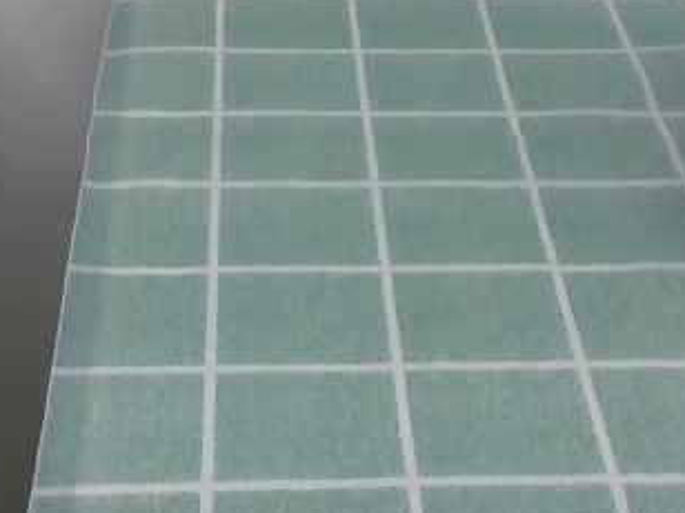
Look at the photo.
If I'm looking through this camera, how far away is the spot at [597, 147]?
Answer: Around 41.5 centimetres.
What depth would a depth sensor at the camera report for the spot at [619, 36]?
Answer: Around 46.7 centimetres.
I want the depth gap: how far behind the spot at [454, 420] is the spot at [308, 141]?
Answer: Around 8.9 centimetres.
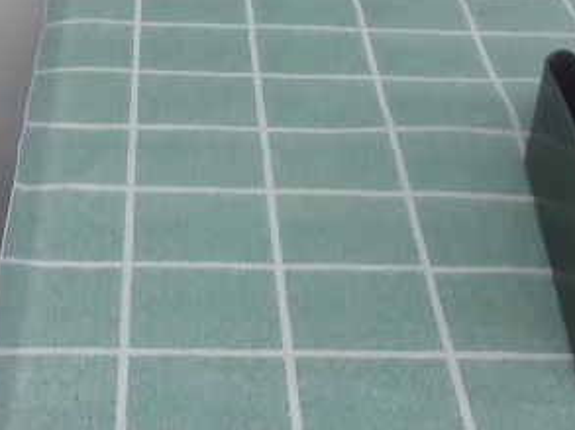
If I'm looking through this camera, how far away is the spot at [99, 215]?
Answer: Around 37.8 centimetres.
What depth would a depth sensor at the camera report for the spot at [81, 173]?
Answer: Around 39.5 centimetres.
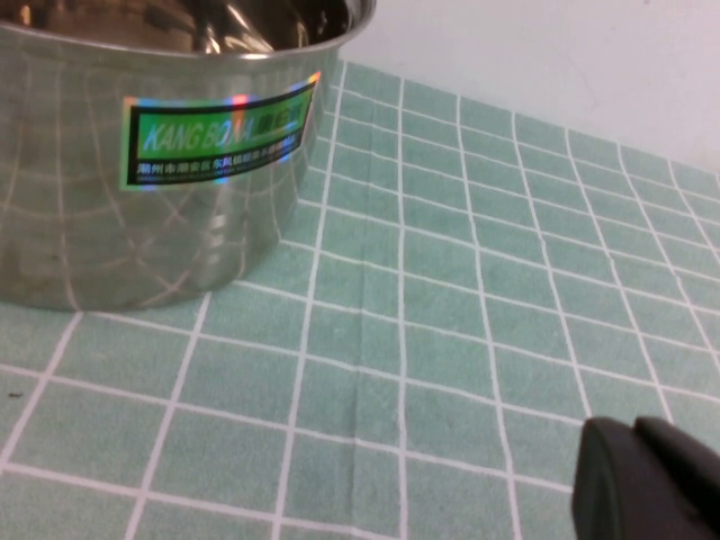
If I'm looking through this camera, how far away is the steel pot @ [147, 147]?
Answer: Around 23.9 centimetres.
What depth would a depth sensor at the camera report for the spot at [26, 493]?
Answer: Around 22.9 centimetres.
